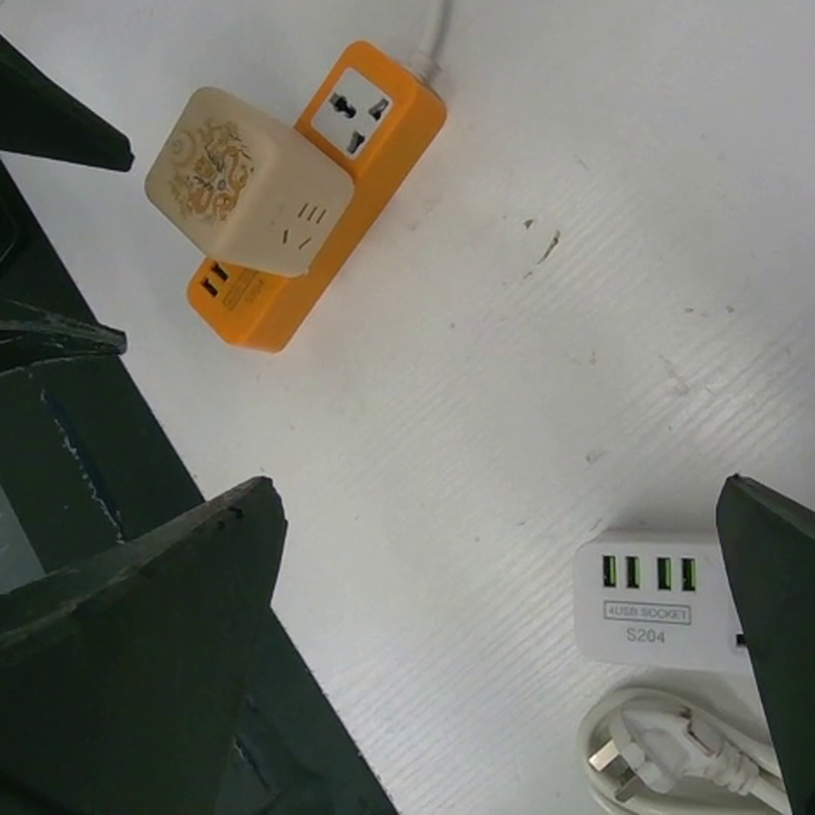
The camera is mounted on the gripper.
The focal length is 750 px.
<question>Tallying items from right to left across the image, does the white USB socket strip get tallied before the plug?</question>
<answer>Yes.</answer>
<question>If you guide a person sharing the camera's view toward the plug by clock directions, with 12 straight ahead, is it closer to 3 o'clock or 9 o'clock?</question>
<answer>9 o'clock.</answer>
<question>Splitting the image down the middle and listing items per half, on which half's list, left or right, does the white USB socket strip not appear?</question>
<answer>Left.</answer>
